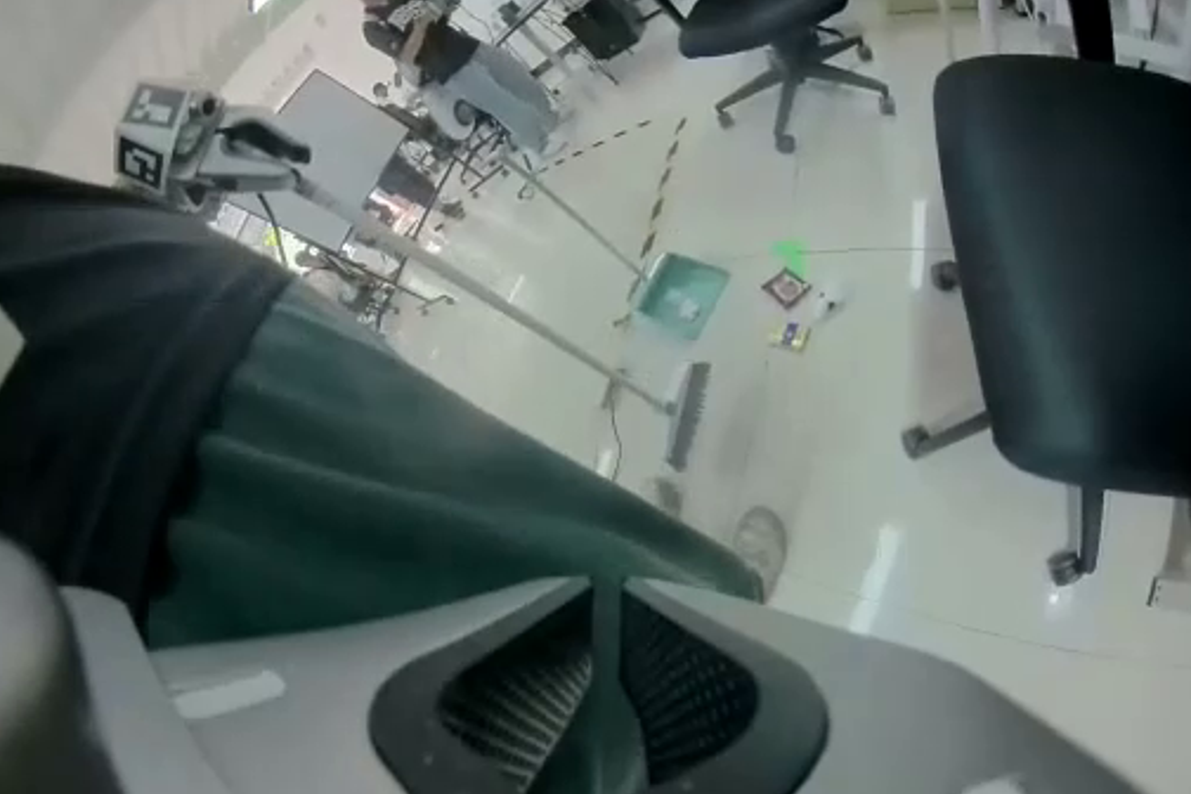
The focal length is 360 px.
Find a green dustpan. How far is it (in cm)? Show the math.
Position in the image: (681, 296)
Opposite edges: (662, 327), (695, 261)
Apparent span = √((695 - 662)² + (327 - 261)²) = 74 px
True span ≈ 23.4 cm
Distance from the camera = focal length · true span / apparent span = 360 · 23.4 / 74 = 113.8 cm
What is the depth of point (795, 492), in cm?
72.9
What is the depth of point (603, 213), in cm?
152.0
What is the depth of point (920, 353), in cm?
62.1
